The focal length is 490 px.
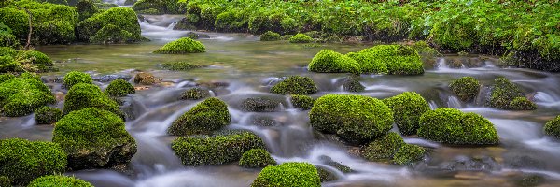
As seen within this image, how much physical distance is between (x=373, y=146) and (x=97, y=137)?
3.46 m

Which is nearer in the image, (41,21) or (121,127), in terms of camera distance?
(121,127)

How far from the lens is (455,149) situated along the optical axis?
653cm

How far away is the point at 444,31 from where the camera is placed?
1391cm

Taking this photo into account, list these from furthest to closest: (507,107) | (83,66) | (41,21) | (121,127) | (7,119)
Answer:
(41,21)
(83,66)
(507,107)
(7,119)
(121,127)

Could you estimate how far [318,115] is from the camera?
6.82 metres

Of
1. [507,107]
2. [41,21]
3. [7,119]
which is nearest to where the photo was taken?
[7,119]

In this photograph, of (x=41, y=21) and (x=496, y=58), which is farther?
(x=41, y=21)

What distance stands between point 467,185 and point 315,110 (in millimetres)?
2250

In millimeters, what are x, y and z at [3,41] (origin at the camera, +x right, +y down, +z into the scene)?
(-7310, -1368, 12930)

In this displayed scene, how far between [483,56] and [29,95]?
420 inches

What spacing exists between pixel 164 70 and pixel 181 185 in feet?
17.5

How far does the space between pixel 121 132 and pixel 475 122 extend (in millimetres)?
4714

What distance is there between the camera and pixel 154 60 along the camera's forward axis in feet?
41.3

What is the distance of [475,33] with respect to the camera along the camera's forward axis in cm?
1323

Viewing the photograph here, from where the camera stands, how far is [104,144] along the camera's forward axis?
5500 mm

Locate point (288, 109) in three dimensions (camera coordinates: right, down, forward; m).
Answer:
(0.14, 0.26, 7.79)

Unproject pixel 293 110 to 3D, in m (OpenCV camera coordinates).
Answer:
(0.21, 0.27, 7.74)

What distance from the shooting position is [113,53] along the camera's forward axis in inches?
555

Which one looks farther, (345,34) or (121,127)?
(345,34)

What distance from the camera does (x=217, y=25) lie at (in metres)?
23.2

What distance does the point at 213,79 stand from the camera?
31.1 feet

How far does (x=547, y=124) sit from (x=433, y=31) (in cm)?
733
